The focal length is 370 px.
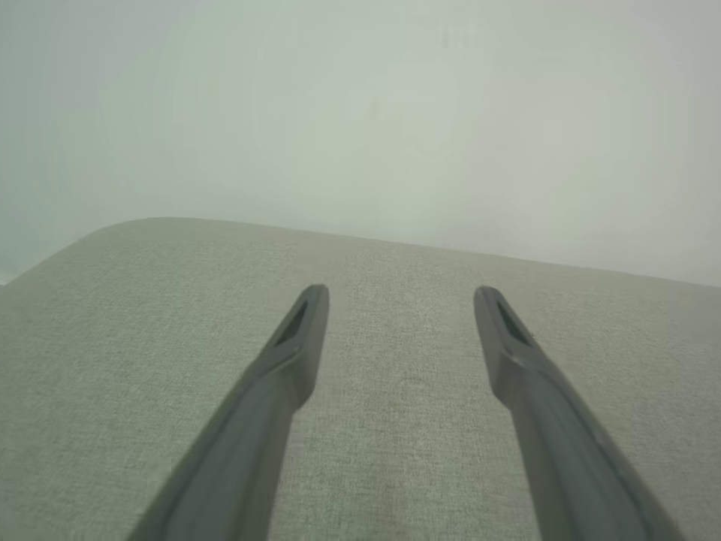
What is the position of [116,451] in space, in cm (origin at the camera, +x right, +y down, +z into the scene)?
(-13.3, 9.9, 19.9)

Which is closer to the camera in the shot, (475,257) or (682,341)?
(682,341)

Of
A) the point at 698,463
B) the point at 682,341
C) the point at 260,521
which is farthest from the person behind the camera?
the point at 682,341

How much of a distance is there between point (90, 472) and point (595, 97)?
2.391ft

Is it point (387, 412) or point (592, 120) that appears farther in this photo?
point (592, 120)

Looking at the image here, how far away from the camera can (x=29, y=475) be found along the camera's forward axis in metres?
0.186

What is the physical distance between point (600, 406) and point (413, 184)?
18.22 inches

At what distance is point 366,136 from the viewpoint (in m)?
0.598

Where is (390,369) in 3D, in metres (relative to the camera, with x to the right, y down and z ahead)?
(0.023, 0.071, 0.258)

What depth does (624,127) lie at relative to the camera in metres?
0.559

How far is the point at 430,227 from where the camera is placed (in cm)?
65.7

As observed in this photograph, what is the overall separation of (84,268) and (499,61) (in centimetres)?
59.4

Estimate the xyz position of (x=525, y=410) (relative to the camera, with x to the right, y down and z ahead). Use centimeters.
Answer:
(3.5, 3.0, 7.3)

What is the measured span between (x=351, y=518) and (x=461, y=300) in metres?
0.219

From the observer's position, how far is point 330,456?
7.97 inches

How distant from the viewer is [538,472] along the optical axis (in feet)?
0.211

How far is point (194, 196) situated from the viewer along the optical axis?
65.5 centimetres

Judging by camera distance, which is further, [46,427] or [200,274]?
[200,274]

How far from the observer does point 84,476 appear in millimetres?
187

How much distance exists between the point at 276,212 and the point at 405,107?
282mm

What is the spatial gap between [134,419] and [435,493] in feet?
0.585

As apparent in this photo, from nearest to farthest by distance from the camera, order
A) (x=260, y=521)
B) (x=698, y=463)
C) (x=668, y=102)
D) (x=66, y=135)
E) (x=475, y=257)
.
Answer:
(x=260, y=521) < (x=698, y=463) < (x=475, y=257) < (x=668, y=102) < (x=66, y=135)

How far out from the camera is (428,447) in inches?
8.24
